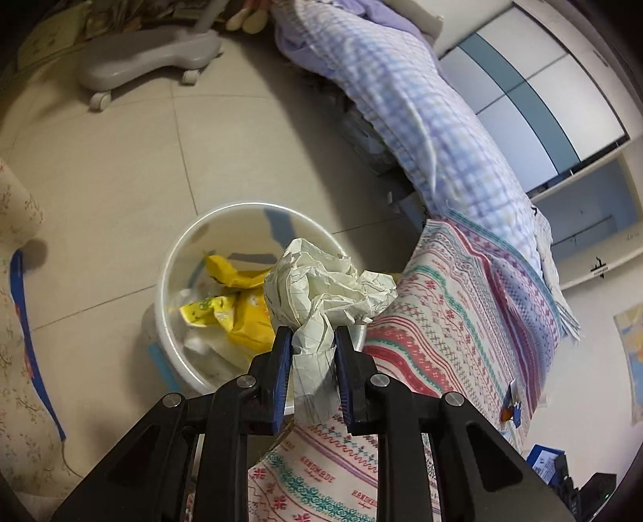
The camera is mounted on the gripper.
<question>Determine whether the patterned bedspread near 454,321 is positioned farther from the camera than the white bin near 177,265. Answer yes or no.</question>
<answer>Yes</answer>
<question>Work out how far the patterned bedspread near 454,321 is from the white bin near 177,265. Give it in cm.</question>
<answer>About 34.0 cm</answer>
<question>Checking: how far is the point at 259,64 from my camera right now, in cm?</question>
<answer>About 79.5 cm</answer>
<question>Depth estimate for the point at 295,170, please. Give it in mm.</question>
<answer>About 682 mm</answer>
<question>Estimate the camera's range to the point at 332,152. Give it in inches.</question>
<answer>About 31.5 in</answer>
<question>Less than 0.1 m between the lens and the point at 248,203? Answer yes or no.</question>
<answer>No</answer>
